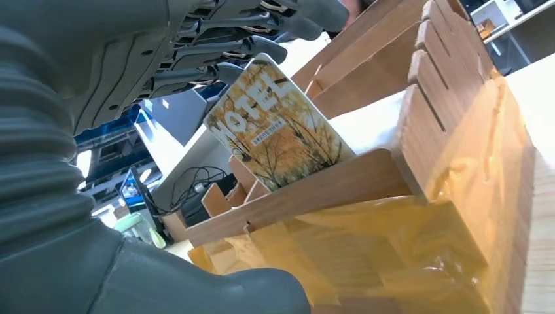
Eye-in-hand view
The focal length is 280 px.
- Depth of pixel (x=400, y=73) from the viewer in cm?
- 12.9 cm.
